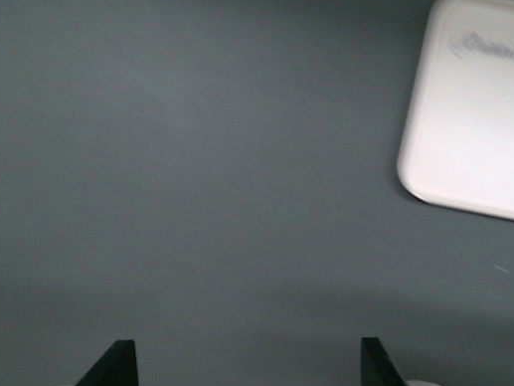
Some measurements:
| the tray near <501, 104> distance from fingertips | 40.1 centimeters |
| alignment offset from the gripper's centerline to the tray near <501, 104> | right 25.5 centimeters and up 16.2 centimeters |
